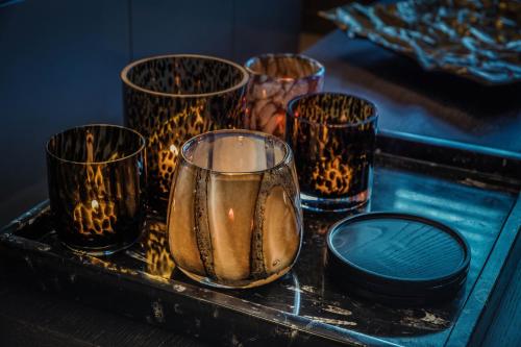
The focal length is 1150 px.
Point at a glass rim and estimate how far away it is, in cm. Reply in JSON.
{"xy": [182, 56], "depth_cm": 103.9}
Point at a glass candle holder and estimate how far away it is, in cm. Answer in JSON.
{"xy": [234, 209], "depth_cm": 84.2}
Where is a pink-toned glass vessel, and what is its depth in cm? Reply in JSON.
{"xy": [278, 89], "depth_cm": 107.4}
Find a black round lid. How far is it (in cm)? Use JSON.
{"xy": [398, 256], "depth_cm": 91.1}
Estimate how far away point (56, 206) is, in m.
0.91
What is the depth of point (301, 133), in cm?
97.7
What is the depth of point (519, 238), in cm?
97.1
